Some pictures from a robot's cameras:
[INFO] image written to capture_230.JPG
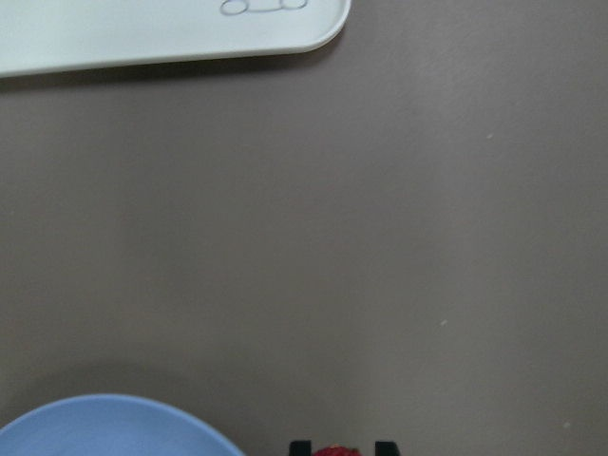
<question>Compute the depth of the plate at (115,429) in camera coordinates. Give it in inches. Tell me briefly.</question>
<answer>Roughly 10.4 in from the viewpoint.</answer>
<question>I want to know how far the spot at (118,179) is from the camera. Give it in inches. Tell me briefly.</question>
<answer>The depth is 11.7 in.</answer>
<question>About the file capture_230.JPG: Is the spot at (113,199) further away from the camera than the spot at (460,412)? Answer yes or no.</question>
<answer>yes</answer>
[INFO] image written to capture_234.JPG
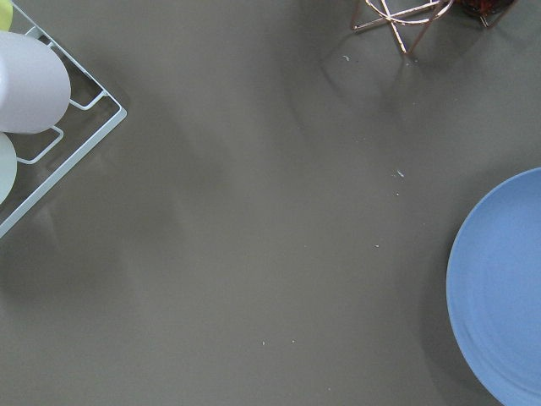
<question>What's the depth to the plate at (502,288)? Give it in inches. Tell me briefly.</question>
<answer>I'd estimate 14.0 in.</answer>
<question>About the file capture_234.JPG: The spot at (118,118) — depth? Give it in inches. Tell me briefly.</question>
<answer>It's about 15.1 in away.</answer>
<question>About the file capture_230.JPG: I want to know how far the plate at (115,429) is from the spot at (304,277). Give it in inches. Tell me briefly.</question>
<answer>About 5.8 in, straight-line.</answer>
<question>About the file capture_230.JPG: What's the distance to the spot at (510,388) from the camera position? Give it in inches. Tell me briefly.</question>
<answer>About 10.0 in from the camera.</answer>
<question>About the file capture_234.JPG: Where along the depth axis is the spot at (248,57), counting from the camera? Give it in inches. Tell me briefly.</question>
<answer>About 15.6 in from the camera.</answer>
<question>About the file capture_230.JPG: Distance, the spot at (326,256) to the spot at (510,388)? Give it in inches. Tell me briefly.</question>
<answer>Somewhere around 5.2 in.</answer>
